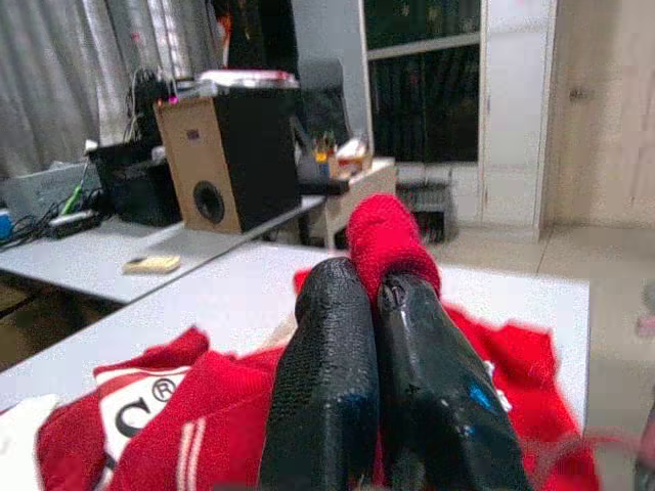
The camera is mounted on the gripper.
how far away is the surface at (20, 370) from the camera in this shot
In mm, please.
Depth: 569 mm.
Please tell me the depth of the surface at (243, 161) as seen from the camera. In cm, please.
Depth: 96.5 cm.
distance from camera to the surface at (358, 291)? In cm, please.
The surface at (358, 291) sits about 7.7 cm away.
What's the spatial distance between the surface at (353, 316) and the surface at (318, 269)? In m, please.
I'd say 0.018 m.
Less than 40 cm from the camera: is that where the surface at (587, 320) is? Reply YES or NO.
NO.
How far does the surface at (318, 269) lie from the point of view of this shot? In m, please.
Roughly 0.085 m from the viewpoint.
